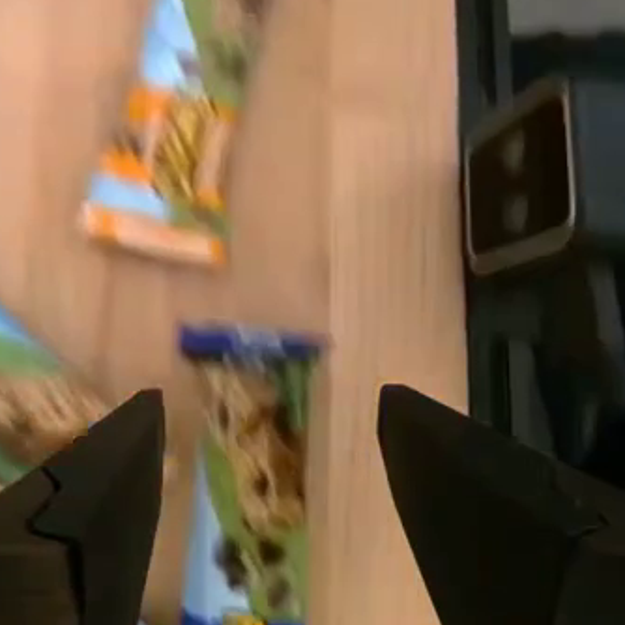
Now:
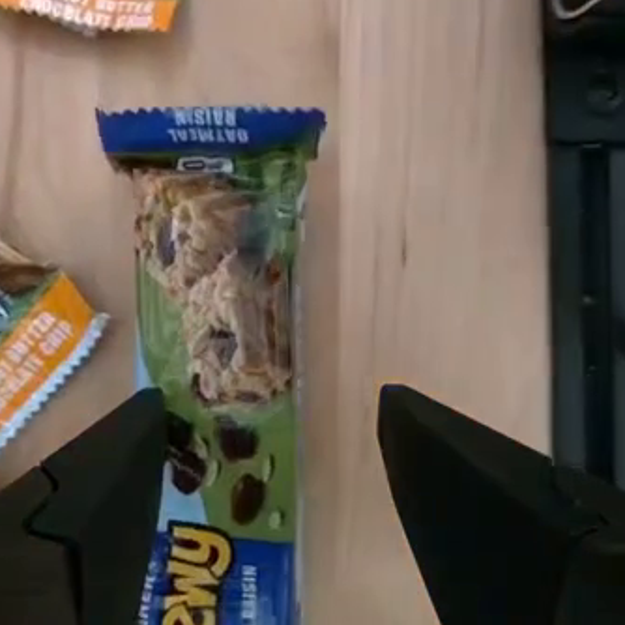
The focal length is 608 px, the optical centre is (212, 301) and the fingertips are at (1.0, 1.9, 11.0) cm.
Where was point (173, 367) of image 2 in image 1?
[229, 506]
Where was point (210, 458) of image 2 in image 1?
[252, 568]
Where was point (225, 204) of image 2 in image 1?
[260, 395]
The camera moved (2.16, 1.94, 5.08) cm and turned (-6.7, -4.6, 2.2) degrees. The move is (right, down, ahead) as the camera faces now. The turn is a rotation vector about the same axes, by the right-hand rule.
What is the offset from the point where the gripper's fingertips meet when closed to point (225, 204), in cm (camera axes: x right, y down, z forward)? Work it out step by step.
Match in image 1: (260, 395)
Lens distortion: small
Without the rotation = (260, 395) rotated by (6.7, 4.6, -2.2) degrees = (311, 321)
Parallax in y = 321 - 204 = 117 px
Pixels from centre = 321 - 301 = 20 px
Depth = (focal length × move down - pixels from centre × move ahead) / parallax = (608 × 1.94 - 20 × 5.08) / 117 = (1179.52 - 101.6) / 117 = 1077.92 / 117 = 9.2 cm
Right of the camera = (x - centre x) × depth / focal length = (225 - 212) × 9.2 / 608 = 0.2 cm
Down from the camera = (y - centre y) × depth / focal length = (204 - 301) × 9.2 / 608 = -1.5 cm
Offset = (right, down, depth) - fingertips = (0.2, -1.5, 9.2) - (1.0, 1.9, 11.0) = (-0.8, -3.4, -1.8) cm
Between the fingers? no
